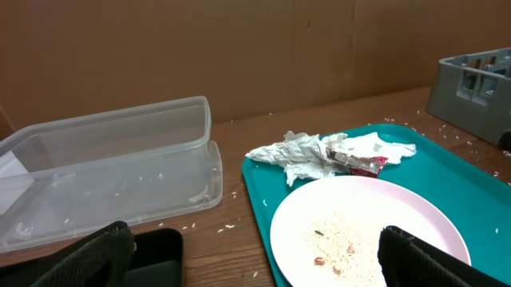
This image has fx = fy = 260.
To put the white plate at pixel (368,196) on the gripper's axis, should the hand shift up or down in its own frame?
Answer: Down.
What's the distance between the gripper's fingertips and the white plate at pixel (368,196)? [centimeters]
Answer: About 26.9 cm.
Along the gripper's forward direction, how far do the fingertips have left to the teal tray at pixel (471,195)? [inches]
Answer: About 7.5 in.
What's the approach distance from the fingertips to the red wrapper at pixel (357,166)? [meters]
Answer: About 0.230 m.
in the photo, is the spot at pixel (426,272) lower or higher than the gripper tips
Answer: Lower.
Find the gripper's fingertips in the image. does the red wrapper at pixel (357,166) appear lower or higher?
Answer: Higher.
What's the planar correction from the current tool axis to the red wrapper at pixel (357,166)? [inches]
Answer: 5.4 in to the right / 4.2 in down.
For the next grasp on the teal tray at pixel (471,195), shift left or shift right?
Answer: Right.
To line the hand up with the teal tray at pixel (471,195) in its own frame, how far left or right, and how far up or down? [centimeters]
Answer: 26.9 cm to the right / 12.7 cm down.
